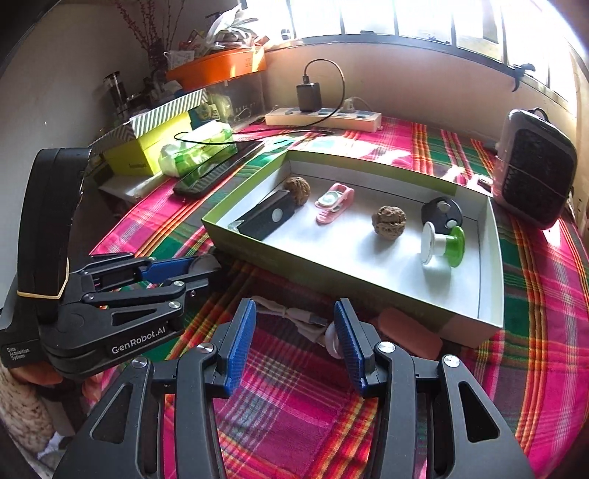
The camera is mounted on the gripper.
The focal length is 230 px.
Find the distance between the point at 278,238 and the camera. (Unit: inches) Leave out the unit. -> 8.2
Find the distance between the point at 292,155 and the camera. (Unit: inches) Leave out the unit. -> 10.4
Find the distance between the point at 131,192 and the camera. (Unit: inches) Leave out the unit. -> 14.5
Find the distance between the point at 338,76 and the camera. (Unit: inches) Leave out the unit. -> 17.8
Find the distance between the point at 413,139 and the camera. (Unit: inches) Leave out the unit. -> 13.5
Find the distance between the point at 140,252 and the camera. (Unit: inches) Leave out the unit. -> 9.1
